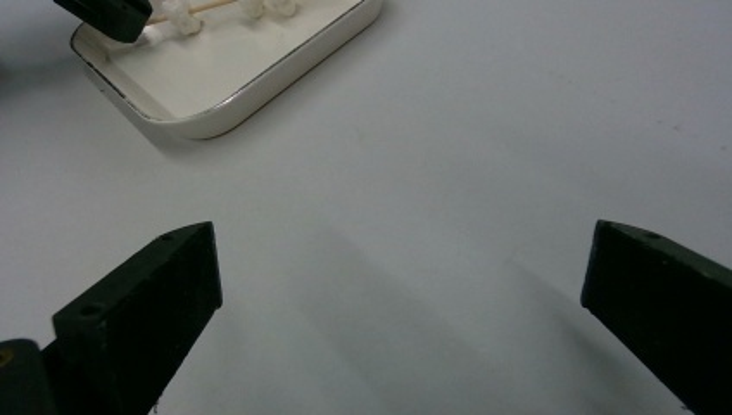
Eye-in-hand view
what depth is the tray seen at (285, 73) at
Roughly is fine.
17 cm.
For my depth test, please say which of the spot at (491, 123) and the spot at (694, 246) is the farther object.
The spot at (491, 123).
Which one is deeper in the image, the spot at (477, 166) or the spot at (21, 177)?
The spot at (21, 177).
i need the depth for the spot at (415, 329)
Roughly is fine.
11 cm.
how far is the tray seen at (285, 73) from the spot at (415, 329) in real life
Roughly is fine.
13 cm.
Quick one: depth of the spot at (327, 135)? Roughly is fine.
16 cm.
